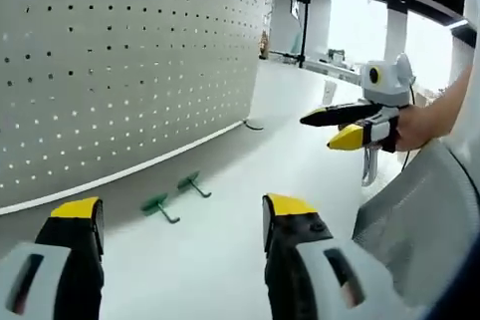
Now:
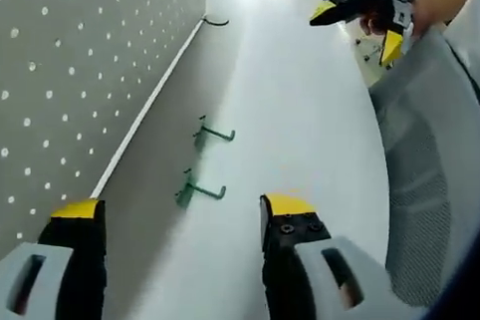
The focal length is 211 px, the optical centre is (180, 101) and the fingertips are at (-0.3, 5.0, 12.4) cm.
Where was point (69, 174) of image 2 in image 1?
[74, 160]
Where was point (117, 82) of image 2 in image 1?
[136, 130]
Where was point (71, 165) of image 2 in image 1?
[79, 155]
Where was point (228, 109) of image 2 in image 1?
[218, 179]
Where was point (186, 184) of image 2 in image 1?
[155, 203]
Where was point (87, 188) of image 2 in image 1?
[80, 177]
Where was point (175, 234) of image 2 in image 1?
[128, 229]
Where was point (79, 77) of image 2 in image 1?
[111, 111]
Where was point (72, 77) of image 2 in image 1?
[106, 109]
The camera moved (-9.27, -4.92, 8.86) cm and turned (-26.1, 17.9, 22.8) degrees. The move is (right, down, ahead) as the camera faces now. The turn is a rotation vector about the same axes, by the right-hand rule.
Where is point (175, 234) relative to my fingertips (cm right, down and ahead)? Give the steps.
In image 1: (128, 229)
Lens distortion: large, but it has little effect on this depth
Without the rotation = (128, 229) rotated by (26.1, -17.9, -22.8) degrees = (101, 148)
Shift in y = 148 - 234 = -86 px
Pixels from centre = 148 - 101 = 47 px
Depth = (focal length × move down - pixels from centre × move ahead) / shift = (211 × (-4.92) - 47 × 8.86) / (-86) = (-1038.12 - 416.42) / (-86) = -1454.54 / (-86) = 16.9 cm
Right of the camera ≈ -0.5 cm
Down from the camera ≈ 12.5 cm
From the fingertips = (right, down, depth) - fingertips = (-0.5, 12.5, 16.9) - (-0.3, 5.0, 12.4) = (-0.2, 7.5, 4.5) cm
Between the fingers? no
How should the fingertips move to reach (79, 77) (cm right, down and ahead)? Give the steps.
In image 1: (111, 111)
Lens distortion: too large to triangulate
Depth by eye ≈ 15.2 cm
Right of the camera ≈ -8.0 cm
Down from the camera ≈ -1.9 cm
From the fingertips = (right, down, depth) - fingertips = (-8.0, -1.9, 15.2) - (-0.3, 5.0, 12.4) = (-7.7, -6.9, 2.8) cm
Between the fingers? no
